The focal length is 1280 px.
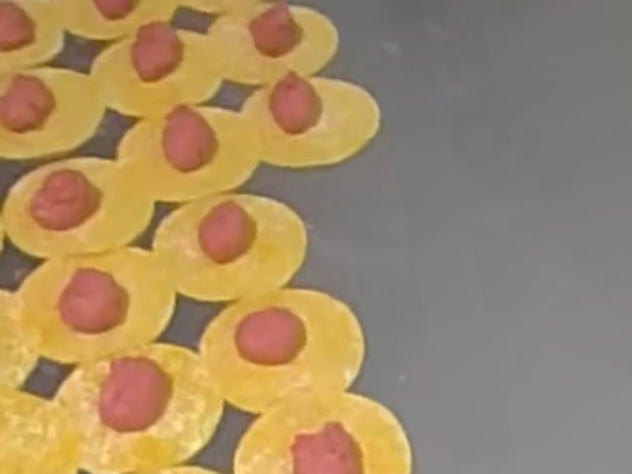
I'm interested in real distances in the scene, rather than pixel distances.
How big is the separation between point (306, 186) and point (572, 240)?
0.538 ft

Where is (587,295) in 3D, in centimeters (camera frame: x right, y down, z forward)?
(15.0, 3.2, 70.9)

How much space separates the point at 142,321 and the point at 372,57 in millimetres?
291

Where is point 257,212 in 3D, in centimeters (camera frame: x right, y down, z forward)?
(-3.5, -1.5, 76.2)

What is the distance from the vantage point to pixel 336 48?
88.0cm

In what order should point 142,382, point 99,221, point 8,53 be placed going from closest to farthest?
point 142,382 → point 99,221 → point 8,53

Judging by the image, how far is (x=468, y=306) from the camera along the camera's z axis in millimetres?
726

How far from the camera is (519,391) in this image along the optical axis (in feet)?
2.26

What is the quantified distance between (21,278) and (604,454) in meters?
0.34

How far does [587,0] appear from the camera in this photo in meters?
0.93

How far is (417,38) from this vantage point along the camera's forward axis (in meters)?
0.88

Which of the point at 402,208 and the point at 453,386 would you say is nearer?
the point at 453,386

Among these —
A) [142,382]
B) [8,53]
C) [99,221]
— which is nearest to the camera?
[142,382]

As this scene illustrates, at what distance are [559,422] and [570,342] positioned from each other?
0.04 m

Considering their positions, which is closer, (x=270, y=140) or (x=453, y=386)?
(x=453, y=386)

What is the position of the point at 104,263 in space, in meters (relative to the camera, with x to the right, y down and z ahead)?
(-0.120, 0.015, 0.729)

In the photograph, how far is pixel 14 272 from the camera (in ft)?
2.40

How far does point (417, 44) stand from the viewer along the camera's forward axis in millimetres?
882

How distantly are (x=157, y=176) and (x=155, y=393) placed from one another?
0.17 m

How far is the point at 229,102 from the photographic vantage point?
824 mm

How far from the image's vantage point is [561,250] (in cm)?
73.7

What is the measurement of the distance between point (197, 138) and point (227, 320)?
14.7 centimetres

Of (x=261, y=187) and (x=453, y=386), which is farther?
(x=261, y=187)
